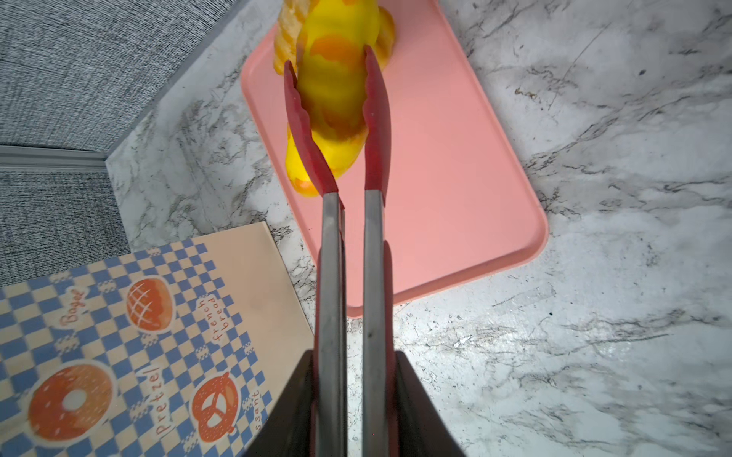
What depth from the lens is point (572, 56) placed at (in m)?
0.219

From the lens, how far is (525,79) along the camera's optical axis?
23.6 centimetres

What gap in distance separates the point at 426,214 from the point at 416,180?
38 mm

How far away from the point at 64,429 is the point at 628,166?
0.469 metres

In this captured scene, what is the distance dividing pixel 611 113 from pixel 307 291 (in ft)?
1.276

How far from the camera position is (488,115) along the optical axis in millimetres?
249

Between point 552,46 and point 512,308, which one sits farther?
point 512,308

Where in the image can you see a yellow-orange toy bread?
[336,79]

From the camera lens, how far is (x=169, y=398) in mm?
232

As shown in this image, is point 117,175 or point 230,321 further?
point 117,175

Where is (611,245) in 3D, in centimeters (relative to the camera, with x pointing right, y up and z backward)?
(22.4, -2.1, -22.3)

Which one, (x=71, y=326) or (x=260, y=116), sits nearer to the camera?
(x=71, y=326)

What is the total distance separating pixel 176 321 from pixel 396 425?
0.891ft

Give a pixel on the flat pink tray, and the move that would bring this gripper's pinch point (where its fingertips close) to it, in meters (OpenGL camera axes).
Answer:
[456, 198], offset (0.108, 0.072, -0.179)

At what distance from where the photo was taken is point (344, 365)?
77mm

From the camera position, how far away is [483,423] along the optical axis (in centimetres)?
29.5

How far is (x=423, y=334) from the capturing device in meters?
0.315

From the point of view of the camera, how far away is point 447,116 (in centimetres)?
26.7

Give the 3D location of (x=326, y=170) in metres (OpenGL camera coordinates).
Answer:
(-0.012, 0.020, -0.107)
